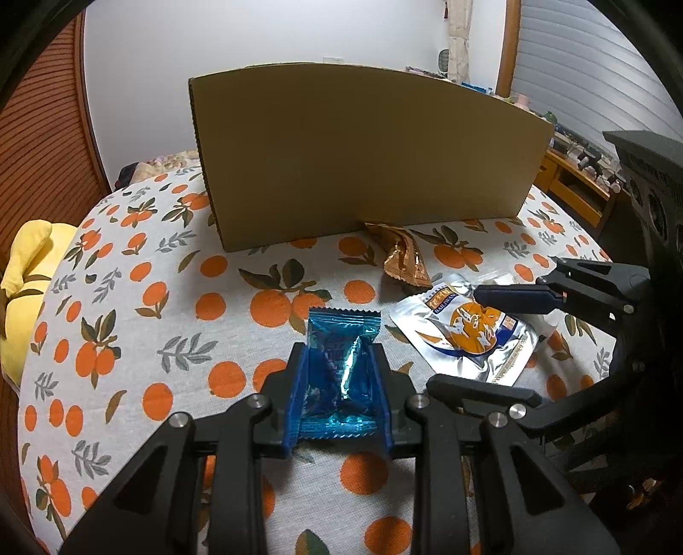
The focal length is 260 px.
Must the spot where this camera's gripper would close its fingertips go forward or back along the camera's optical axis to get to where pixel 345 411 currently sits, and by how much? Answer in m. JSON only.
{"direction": "back", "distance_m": 0.030}

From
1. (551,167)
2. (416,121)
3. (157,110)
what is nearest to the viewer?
(416,121)

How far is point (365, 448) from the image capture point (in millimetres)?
99

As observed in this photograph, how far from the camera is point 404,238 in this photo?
16.4 cm

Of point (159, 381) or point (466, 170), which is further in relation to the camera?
point (466, 170)

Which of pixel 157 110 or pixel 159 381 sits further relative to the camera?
pixel 157 110

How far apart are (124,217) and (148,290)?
142 millimetres

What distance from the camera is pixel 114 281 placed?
0.15 meters

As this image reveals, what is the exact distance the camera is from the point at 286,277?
16.4 cm

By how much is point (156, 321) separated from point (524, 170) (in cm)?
32.8

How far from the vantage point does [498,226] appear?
229 millimetres

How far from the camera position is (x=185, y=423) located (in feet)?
0.20

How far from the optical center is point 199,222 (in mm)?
201

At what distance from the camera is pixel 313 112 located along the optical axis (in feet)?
0.39

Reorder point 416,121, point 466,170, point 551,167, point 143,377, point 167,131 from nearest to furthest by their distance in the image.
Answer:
point 143,377
point 416,121
point 466,170
point 551,167
point 167,131

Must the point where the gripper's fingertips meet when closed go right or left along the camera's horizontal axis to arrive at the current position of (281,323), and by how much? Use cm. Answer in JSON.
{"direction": "left", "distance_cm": 3.1}

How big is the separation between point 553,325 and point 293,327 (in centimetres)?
17.3

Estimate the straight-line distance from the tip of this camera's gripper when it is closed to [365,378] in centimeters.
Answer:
2.5

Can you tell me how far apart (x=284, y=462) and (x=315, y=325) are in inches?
2.67

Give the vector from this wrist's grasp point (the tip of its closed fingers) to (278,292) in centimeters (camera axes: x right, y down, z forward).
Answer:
(-3.7, -2.9, 2.4)

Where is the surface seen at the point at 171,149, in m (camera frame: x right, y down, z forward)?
(-1.254, -1.001, 1.480)

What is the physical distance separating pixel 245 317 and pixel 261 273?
1.35 inches

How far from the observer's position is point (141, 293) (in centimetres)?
14.6

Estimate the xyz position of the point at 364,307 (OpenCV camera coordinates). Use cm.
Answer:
(1.4, 1.4, 15.2)

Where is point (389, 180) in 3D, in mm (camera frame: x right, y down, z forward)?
(34, -71, 168)

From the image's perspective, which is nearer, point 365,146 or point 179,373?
point 179,373

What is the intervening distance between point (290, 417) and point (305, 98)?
142mm
